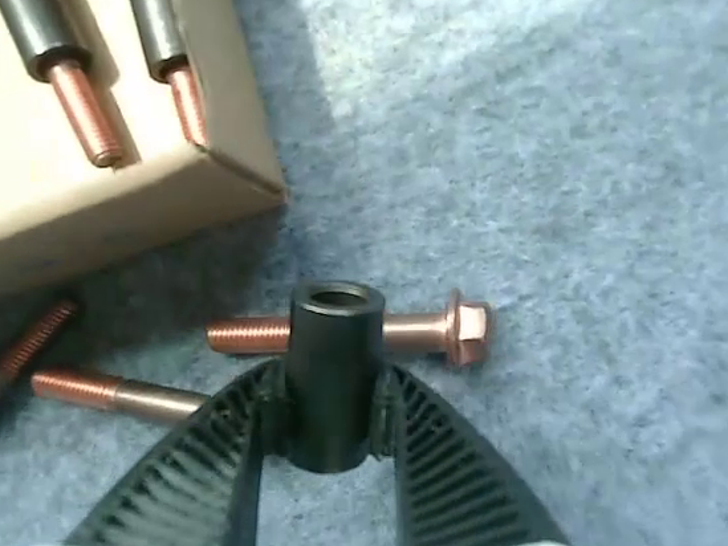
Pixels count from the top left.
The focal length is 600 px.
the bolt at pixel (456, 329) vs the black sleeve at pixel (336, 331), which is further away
the bolt
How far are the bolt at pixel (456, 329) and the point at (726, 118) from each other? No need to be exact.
8 cm
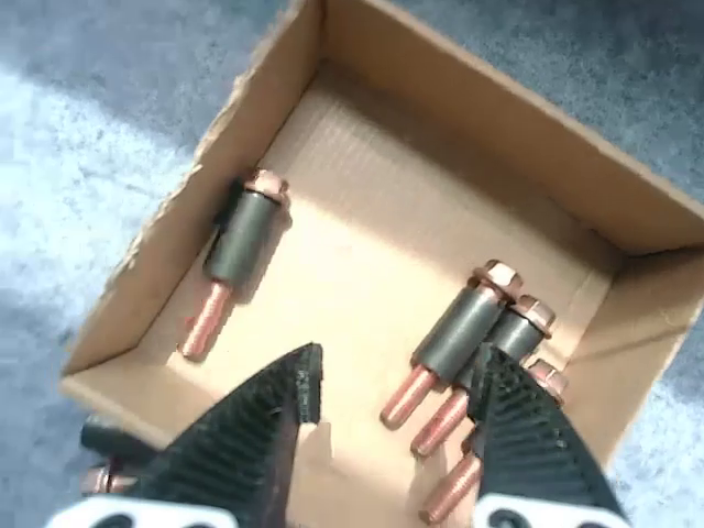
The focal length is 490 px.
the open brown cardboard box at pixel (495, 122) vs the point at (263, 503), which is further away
the open brown cardboard box at pixel (495, 122)
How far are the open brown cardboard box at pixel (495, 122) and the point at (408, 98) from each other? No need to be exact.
4 cm
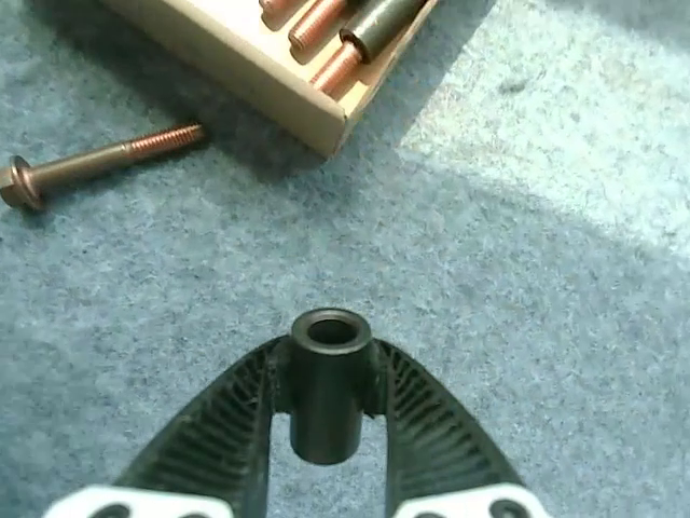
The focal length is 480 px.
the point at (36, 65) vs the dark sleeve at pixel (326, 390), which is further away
the point at (36, 65)
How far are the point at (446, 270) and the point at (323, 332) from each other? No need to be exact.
10 cm
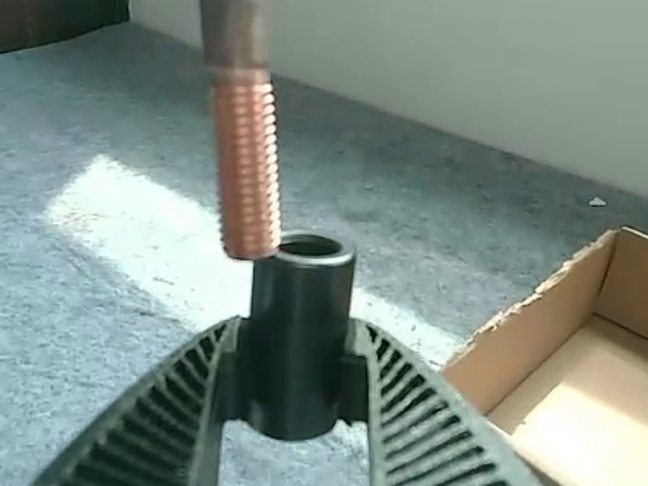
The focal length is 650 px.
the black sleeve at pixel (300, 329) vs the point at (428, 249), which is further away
the point at (428, 249)
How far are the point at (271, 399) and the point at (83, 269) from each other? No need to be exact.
27 cm
